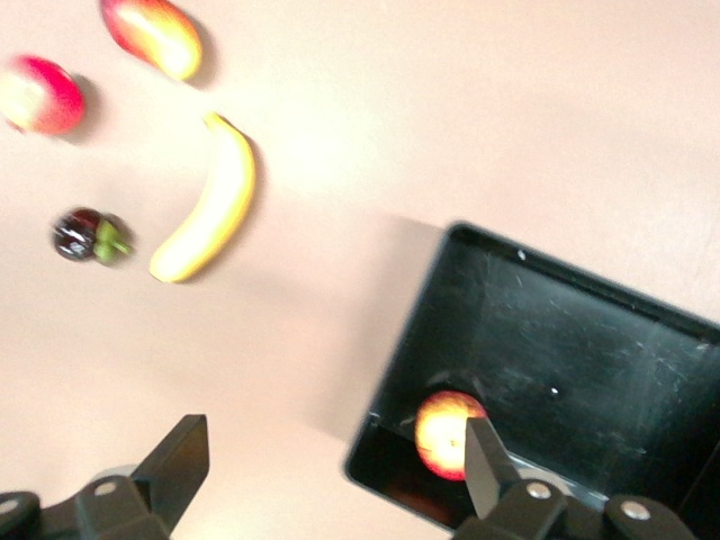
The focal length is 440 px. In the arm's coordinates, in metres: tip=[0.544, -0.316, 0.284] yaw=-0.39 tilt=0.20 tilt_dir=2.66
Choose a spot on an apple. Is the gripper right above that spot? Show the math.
Apple: at (443, 413)
Going straight down, the gripper lands at: (409, 314)
Error right in the image ≈ 0.035 m
Error up in the image ≈ -0.083 m
Image right, in the arm's axes = (cos(yaw), sin(yaw)) = (cos(-0.39), sin(-0.39)) = (0.925, -0.380)
Image up, in the arm's axes = (-sin(yaw), cos(yaw)) = (0.380, 0.925)
Move = error right * image right + error up * image up = 0.035 * (0.925, -0.380) + (-0.083) * (0.380, 0.925) = (0.001, -0.090) m
Target = tip + move = (0.544, -0.316) + (0.001, -0.090) = (0.545, -0.406) m
Distance to move = sqrt(0.001^2 + (-0.090)^2) = 0.090 m
Lined up (within 0.02 m)? 0.090 >= 0.02, so no
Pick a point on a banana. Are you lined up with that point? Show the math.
Banana: at (218, 213)
Going straight down, the gripper lands at: (409, 314)
Error right in the image ≈ -0.189 m
Error up in the image ≈ 0.108 m
Image right, in the arm's axes = (cos(yaw), sin(yaw)) = (cos(-0.39), sin(-0.39)) = (0.925, -0.380)
Image up, in the arm's axes = (-sin(yaw), cos(yaw)) = (0.380, 0.925)
Move = error right * image right + error up * image up = -0.189 * (0.925, -0.380) + 0.108 * (0.380, 0.925) = (-0.134, 0.172) m
Target = tip + move = (0.544, -0.316) + (-0.134, 0.172) = (0.410, -0.144) m
Distance to move = sqrt((-0.134)^2 + 0.172^2) = 0.218 m
Lined up (within 0.02 m)? 0.218 >= 0.02, so no
